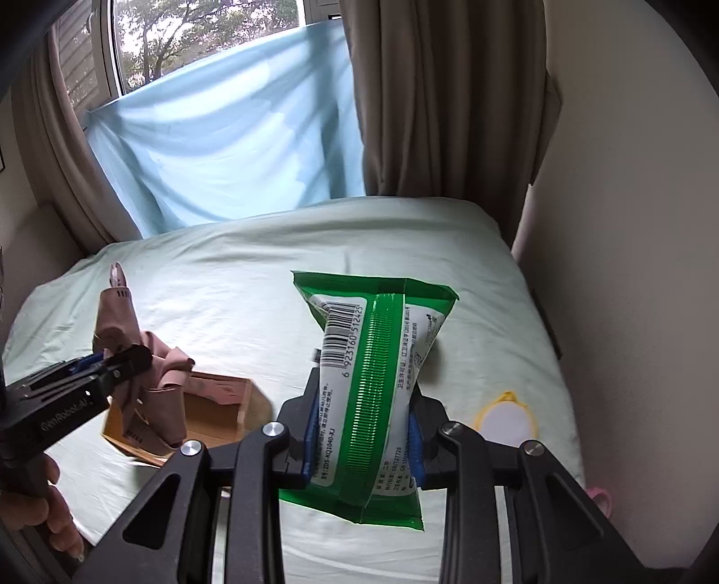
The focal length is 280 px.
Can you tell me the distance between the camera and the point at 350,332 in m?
0.100

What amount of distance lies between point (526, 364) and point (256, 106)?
1.052 m

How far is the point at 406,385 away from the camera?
9.1 centimetres

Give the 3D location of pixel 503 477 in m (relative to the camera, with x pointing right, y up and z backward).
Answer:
(0.042, -0.050, -0.061)

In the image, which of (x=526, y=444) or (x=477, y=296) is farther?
(x=477, y=296)

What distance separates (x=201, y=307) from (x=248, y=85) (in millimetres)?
738

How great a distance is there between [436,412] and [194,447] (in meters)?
0.078

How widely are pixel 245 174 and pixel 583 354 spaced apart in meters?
1.226

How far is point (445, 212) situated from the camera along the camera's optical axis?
2.229 ft

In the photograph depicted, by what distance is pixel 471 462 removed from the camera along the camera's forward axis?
0.197 ft

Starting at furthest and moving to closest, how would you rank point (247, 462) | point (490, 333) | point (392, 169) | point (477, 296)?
point (392, 169)
point (477, 296)
point (490, 333)
point (247, 462)

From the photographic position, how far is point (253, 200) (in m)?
0.991

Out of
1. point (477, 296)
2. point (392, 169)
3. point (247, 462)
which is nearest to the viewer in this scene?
point (247, 462)

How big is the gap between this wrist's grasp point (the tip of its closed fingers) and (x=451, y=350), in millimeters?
377

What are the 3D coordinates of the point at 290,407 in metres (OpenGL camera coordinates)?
(-0.024, -0.035, -0.088)

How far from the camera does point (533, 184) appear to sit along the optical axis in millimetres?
666

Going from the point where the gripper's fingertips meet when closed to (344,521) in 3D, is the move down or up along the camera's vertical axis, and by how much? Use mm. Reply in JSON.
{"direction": "down", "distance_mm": 269}

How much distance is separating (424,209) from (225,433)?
68.5cm

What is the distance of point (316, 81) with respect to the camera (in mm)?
665

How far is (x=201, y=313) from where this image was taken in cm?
58.5

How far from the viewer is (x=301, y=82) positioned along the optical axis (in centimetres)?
66.1

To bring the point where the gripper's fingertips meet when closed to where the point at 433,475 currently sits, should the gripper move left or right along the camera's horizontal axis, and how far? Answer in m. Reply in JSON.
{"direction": "right", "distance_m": 0.019}

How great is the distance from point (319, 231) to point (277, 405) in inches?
17.57

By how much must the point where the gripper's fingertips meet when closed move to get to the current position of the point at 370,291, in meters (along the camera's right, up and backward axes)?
(0.003, 0.042, 0.019)

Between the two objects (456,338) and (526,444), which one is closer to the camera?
(526,444)

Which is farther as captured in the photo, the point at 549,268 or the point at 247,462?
the point at 549,268

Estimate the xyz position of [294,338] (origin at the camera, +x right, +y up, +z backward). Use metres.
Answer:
(-0.124, -0.063, -0.522)
